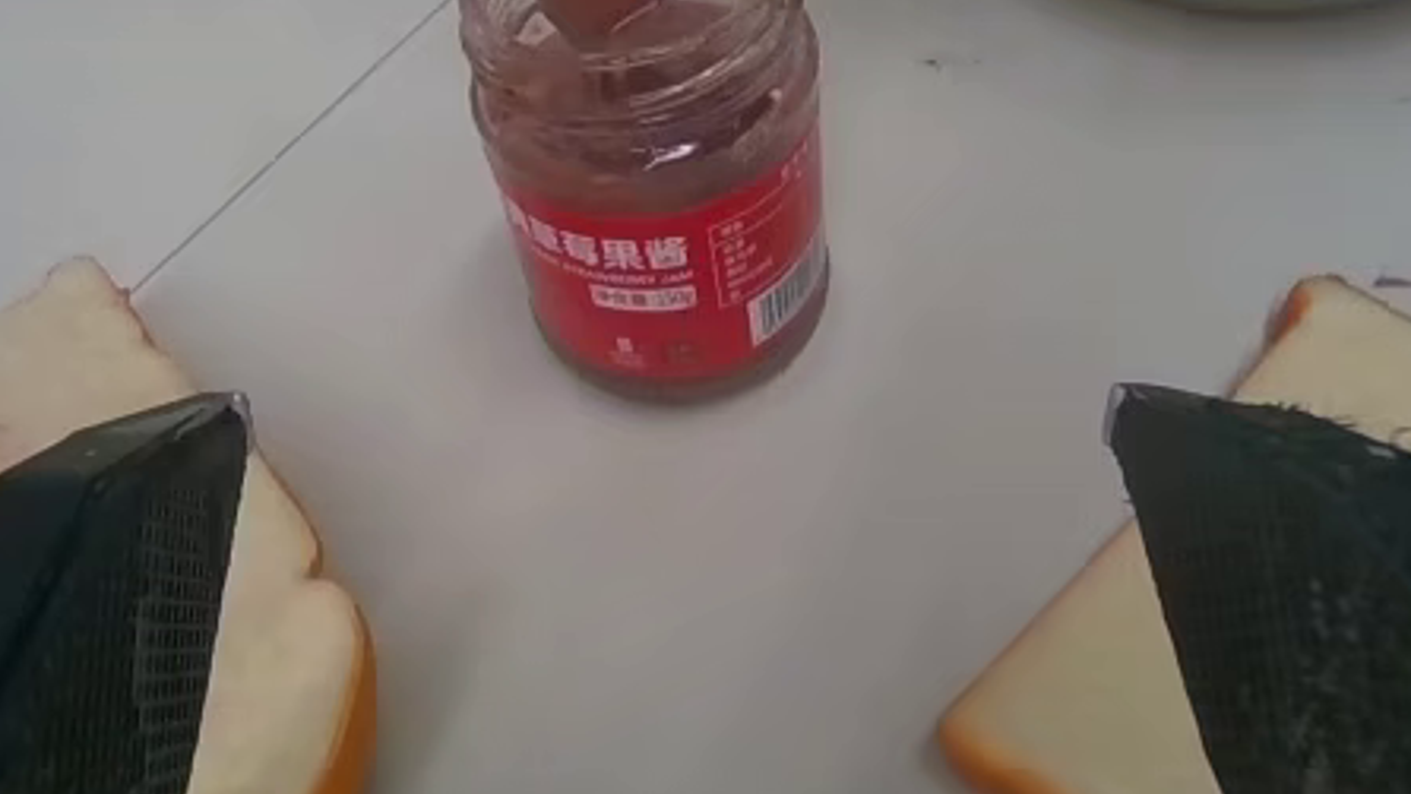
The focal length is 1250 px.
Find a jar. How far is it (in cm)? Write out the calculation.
Pixel: (653, 156)
Opposite edges: (493, 176), (817, 120)
Size in pixels = sqrt((817 - 493)^2 + (176 - 120)^2) = 329 px
Actual size ≈ 5.4 cm
Distance from the camera = focal length * actual size / size in pixels = 1250 * 5.4 / 329 = 20.5 cm
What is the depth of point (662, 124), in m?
0.189
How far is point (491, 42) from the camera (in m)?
0.195
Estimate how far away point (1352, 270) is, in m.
0.229
